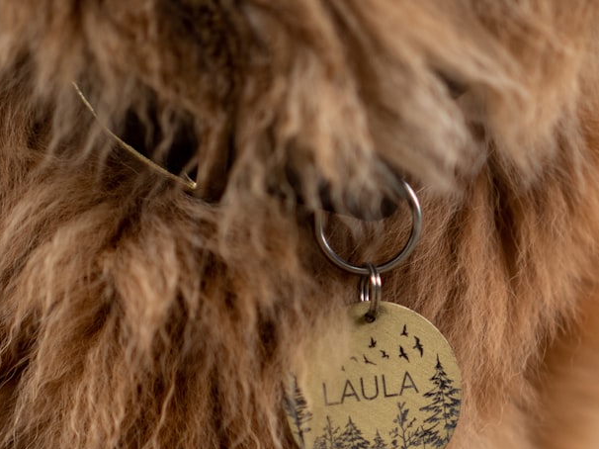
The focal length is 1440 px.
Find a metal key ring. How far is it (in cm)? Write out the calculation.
Pixel: (388, 263)
Edge pixels: (327, 257), (421, 221)
Span in the image = √((421 − 327)² + (257 − 221)²) = 101 px
True span ≈ 1.7 cm
Depth = focal length × true span ÷ span in the image = 1440 × 1.7 ÷ 101 = 24.2 cm
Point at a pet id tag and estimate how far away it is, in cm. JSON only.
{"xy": [377, 384], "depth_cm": 24.8}
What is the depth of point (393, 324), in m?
0.249
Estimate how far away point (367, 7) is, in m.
0.232
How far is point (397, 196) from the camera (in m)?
0.250
